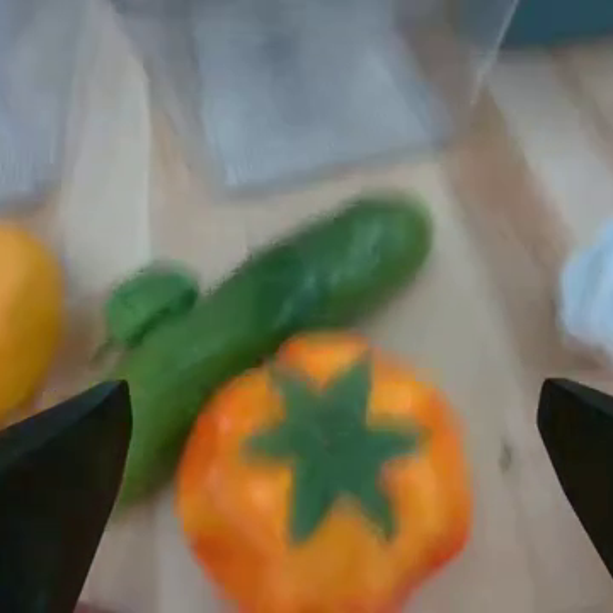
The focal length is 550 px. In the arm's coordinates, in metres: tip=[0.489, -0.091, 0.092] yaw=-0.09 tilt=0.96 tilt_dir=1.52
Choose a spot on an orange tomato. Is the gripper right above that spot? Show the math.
Orange tomato: pixel (327, 477)
Where the gripper would land: (334, 459)
Error right in the image ≈ -0.003 m
Error up in the image ≈ -0.004 m
Image right, in the arm's axes = (cos(yaw), sin(yaw)) = (cos(-0.09), sin(-0.09)) = (0.996, -0.090)
Image up, in the arm's axes = (-sin(yaw), cos(yaw)) = (0.090, 0.996)
Move = error right × image right + error up × image up = -0.003 × (0.996, -0.090) + (-0.004) × (0.090, 0.996) = (-0.003, -0.004) m
Target = tip + move = (0.489, -0.091) + (-0.003, -0.004) = (0.486, -0.095) m
Length of the move = √((-0.003)² + (-0.004)²) = 0.005 m
Lined up (within 0.02 m)? 0.005 < 0.02, so yes
